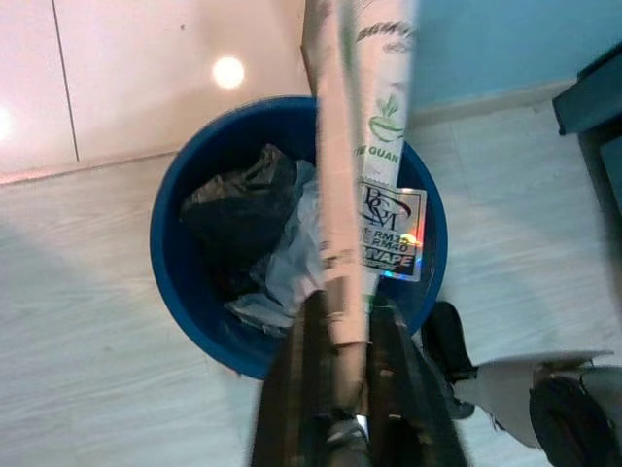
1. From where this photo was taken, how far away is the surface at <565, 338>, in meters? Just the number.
0.694
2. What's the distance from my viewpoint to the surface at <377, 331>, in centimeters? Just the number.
8.1
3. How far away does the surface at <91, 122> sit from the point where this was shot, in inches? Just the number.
27.0
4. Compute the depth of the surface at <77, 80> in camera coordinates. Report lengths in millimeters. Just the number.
698
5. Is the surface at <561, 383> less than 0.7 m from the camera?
yes
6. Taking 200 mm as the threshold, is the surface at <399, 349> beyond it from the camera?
no
